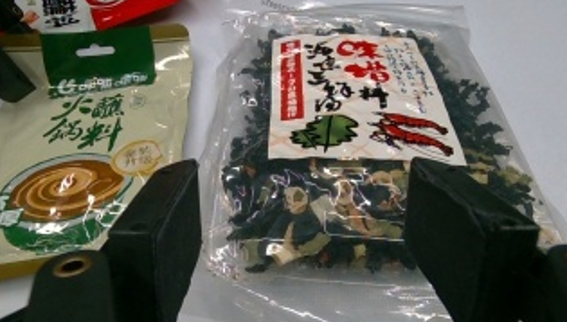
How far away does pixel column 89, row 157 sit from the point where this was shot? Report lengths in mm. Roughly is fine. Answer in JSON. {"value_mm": 214}
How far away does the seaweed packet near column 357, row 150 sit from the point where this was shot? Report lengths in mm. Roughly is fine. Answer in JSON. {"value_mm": 196}
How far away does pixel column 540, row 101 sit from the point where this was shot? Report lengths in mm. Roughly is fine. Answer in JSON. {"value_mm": 261}
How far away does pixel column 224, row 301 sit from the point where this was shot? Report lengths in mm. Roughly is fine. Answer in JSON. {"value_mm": 170}
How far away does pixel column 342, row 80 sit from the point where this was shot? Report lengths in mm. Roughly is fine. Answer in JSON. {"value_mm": 239}
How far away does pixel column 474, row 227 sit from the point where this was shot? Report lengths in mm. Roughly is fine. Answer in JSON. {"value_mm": 74}
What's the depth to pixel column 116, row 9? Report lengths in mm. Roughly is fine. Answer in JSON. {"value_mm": 318}
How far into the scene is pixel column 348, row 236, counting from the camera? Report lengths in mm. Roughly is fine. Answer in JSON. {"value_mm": 171}
